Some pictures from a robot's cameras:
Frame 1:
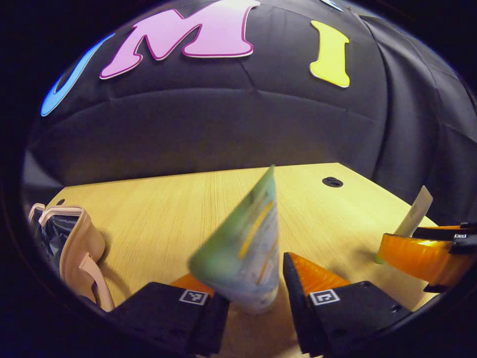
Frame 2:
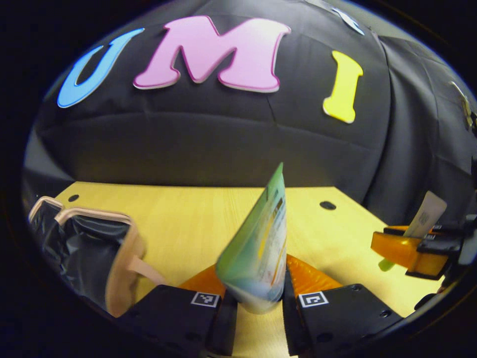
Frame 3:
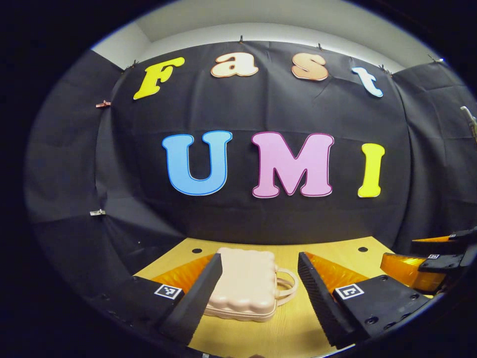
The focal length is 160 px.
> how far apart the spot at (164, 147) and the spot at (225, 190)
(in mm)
approximately 397 millimeters
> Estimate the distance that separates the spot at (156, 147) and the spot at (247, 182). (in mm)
approximately 524 millimeters
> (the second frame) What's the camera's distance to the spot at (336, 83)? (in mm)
approximately 336 millimeters
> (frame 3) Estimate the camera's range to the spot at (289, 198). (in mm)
approximately 674 millimeters
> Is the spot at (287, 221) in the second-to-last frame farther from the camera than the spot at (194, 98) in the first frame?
yes
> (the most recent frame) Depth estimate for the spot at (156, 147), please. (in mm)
approximately 744 millimeters
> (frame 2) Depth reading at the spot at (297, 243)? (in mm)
approximately 277 millimeters
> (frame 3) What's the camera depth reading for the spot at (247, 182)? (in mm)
approximately 689 millimeters
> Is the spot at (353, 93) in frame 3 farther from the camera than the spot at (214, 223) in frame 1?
yes
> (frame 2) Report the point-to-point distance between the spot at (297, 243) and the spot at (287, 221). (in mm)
approximately 81 millimeters
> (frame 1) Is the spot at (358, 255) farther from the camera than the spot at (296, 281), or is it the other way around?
the spot at (358, 255)
